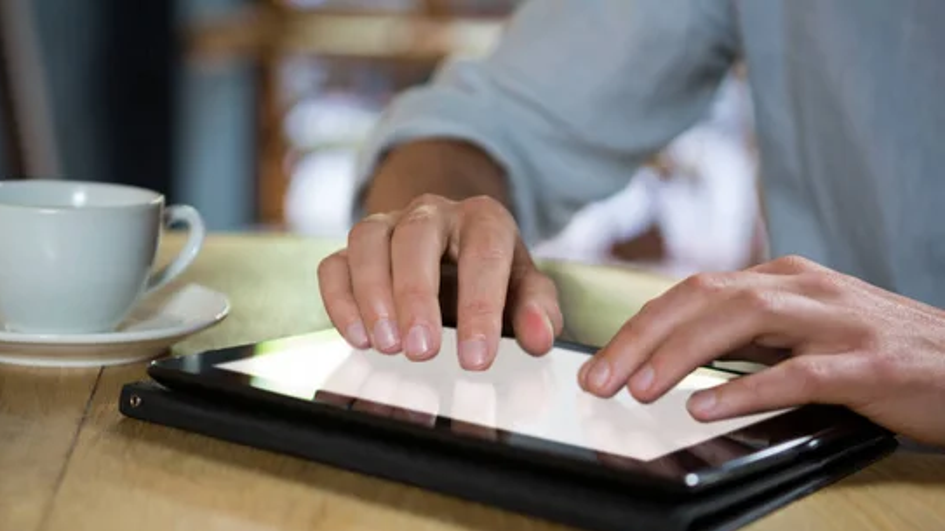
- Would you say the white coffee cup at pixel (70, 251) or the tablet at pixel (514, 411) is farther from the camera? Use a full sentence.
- Of the white coffee cup at pixel (70, 251) and the tablet at pixel (514, 411), the one farther from the camera is the white coffee cup.
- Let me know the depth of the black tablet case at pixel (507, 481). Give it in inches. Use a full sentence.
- The black tablet case at pixel (507, 481) has a depth from the camera of 28.4 inches.
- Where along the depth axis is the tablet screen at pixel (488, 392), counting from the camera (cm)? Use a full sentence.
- The tablet screen at pixel (488, 392) sits 80.6 centimetres from the camera.
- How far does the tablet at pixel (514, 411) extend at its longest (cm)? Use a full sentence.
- Lengthwise, the tablet at pixel (514, 411) comes in at around 27.5 centimetres.
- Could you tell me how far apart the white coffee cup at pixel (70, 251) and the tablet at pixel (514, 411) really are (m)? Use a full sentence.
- Between the white coffee cup at pixel (70, 251) and the tablet at pixel (514, 411), the distance is 0.237 metres.
